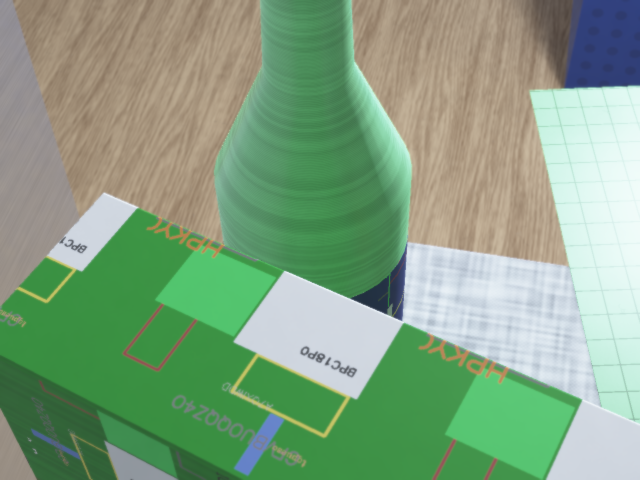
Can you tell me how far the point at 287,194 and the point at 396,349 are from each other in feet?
0.489

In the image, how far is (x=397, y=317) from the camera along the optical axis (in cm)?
45.2

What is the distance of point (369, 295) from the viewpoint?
1.357ft

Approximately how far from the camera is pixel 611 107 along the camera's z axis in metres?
0.685

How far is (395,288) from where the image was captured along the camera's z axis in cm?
42.9

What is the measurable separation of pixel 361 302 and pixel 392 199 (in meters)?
0.049

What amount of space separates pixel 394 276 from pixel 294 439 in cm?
20.9

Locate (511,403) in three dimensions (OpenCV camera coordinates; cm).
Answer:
(4.0, 3.4, 22.1)

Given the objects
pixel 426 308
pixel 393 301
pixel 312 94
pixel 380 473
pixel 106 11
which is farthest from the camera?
pixel 106 11

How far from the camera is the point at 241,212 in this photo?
0.384 meters

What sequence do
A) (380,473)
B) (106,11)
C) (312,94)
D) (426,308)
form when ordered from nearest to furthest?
(380,473) → (312,94) → (426,308) → (106,11)

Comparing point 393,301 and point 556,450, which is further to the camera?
point 393,301

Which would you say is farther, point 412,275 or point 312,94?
point 412,275

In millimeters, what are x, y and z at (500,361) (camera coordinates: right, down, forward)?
(97, 65, 564)

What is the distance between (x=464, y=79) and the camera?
1.969m

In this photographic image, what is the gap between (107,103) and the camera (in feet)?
6.401

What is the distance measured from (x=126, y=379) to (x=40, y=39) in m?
1.962

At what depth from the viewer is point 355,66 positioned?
0.365 meters

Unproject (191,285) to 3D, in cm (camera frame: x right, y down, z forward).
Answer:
(-3.0, 1.1, 24.3)

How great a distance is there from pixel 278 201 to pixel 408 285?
23.8 cm

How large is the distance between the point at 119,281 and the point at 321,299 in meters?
0.047

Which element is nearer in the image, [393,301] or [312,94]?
[312,94]

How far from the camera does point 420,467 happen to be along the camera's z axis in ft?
0.696
